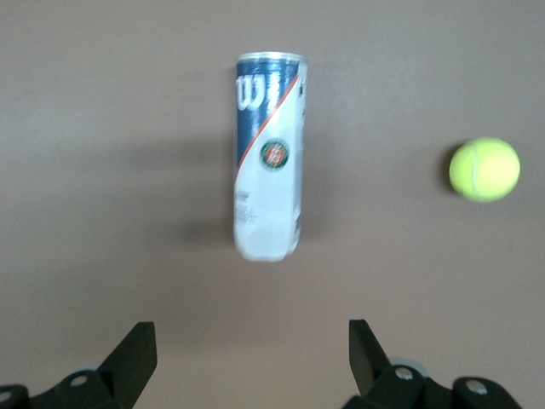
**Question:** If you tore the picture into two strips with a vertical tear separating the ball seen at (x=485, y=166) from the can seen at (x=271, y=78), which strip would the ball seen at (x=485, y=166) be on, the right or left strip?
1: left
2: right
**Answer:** 2

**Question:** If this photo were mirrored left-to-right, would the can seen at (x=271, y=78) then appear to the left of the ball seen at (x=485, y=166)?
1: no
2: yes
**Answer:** 1

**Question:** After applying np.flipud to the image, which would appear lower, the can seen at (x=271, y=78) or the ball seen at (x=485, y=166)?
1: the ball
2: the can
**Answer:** 2

